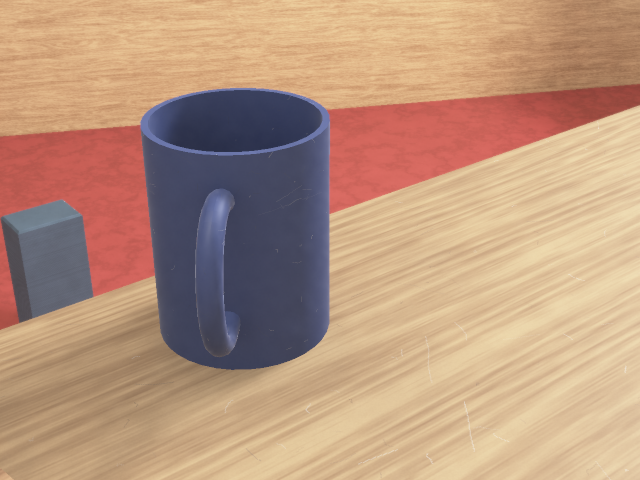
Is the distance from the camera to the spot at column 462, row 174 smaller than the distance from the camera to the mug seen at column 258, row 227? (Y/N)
N.
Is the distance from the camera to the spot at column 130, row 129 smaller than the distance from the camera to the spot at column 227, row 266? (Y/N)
N.
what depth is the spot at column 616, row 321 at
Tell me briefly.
Depth: 42.3 centimetres.
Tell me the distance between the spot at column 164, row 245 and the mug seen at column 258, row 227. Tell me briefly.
Just about 4.3 centimetres.
